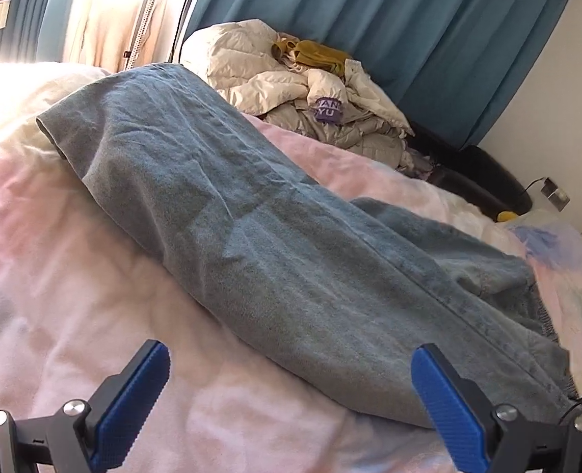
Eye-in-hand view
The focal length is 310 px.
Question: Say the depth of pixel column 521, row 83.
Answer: around 134 centimeters

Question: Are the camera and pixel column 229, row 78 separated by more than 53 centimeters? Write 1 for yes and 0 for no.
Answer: 1

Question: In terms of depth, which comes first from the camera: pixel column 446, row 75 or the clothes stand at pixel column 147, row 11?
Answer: the clothes stand at pixel column 147, row 11

